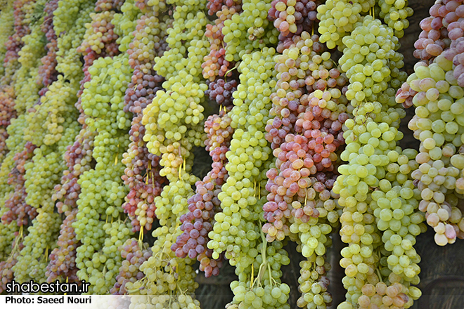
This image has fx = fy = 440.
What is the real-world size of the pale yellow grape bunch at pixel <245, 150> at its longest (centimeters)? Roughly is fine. 32 centimeters
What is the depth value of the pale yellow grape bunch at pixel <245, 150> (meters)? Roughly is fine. 0.67 meters
